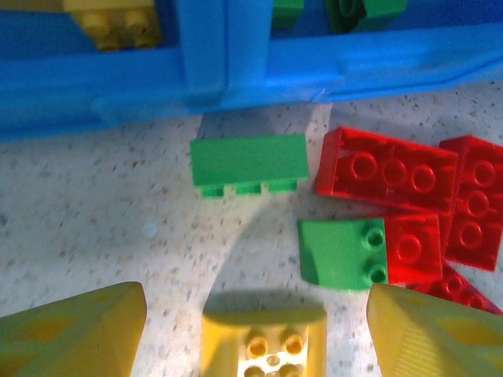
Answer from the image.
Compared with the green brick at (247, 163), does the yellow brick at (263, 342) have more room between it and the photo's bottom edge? no
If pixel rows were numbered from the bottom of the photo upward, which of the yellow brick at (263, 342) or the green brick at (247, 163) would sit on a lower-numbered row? the yellow brick
